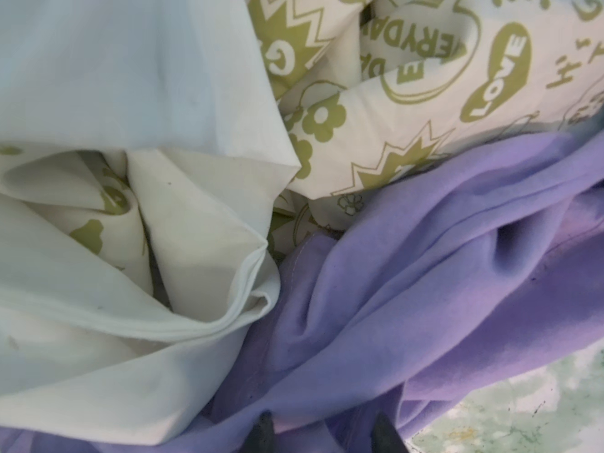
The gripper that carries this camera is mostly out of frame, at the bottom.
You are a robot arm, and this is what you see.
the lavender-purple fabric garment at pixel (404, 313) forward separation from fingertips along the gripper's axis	0.022 metres.
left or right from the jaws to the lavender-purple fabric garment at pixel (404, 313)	Right.
